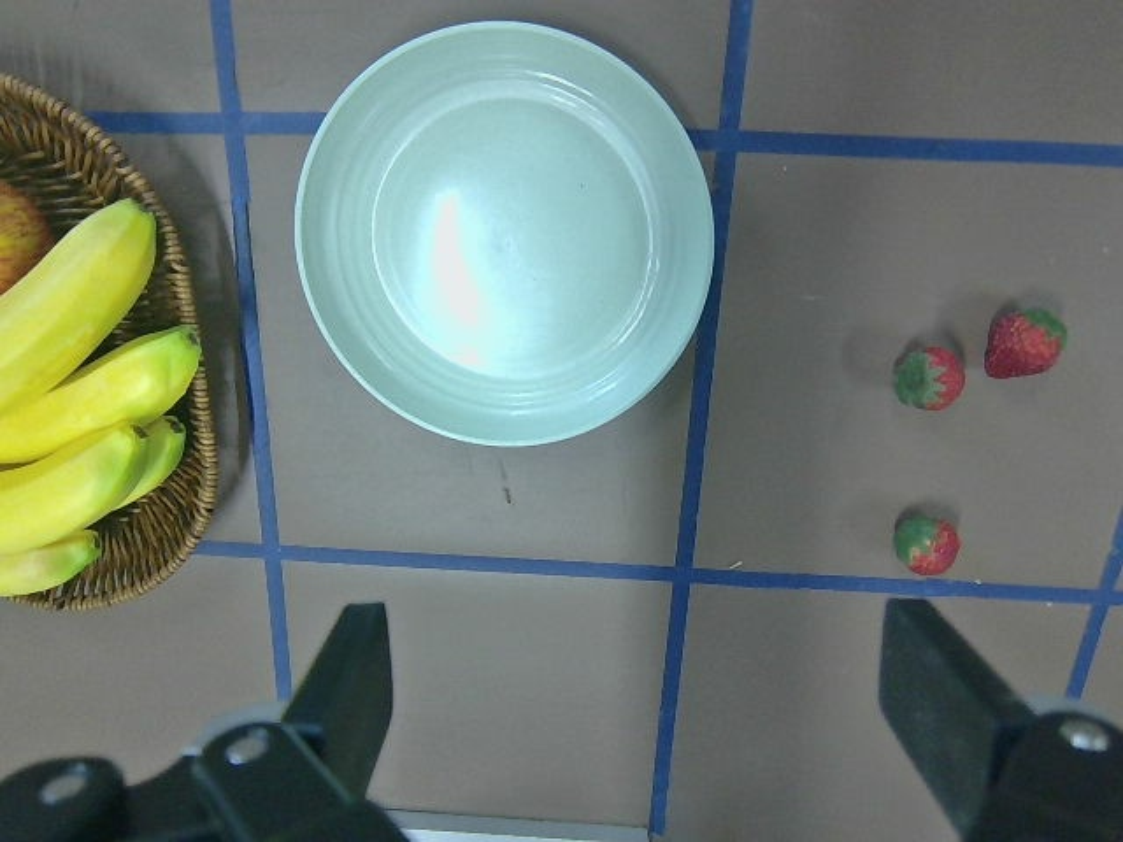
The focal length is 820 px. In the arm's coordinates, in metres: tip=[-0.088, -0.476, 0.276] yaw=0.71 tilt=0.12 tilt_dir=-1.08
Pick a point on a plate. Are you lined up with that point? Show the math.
Plate: at (504, 218)
Going straight down, the gripper lands at: (624, 327)
Gap right in the picture ≈ -0.057 m
Gap up in the picture ≈ 0.053 m
Picture right, in the arm's axes = (cos(yaw), sin(yaw)) = (cos(0.71), sin(0.71)) = (0.758, 0.652)
Picture up, in the arm's axes = (-sin(yaw), cos(yaw)) = (-0.652, 0.758)
Move = gap right × picture right + gap up × picture up = -0.057 × (0.758, 0.652) + 0.053 × (-0.652, 0.758) = (-0.078, 0.003) m
Target = tip + move = (-0.088, -0.476) + (-0.078, 0.003) = (-0.166, -0.473) m
Length of the move = √((-0.078)² + 0.003²) = 0.078 m
Lined up (within 0.02 m)? 0.078 ≥ 0.02, so no
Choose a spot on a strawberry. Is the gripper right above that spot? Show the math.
Strawberry: at (1027, 341)
Going straight down, the gripper lands at: (624, 327)
Gap right in the picture ≈ 0.190 m
Gap up in the picture ≈ -0.005 m
Picture right, in the arm's axes = (cos(yaw), sin(yaw)) = (cos(0.71), sin(0.71)) = (0.758, 0.652)
Picture up, in the arm's axes = (-sin(yaw), cos(yaw)) = (-0.652, 0.758)
Move = gap right × picture right + gap up × picture up = 0.190 × (0.758, 0.652) + (-0.005) × (-0.652, 0.758) = (0.147, 0.120) m
Target = tip + move = (-0.088, -0.476) + (0.147, 0.120) = (0.059, -0.356) m
Length of the move = √(0.147² + 0.120²) = 0.190 m
Lined up (within 0.02 m)? 0.190 ≥ 0.02, so no
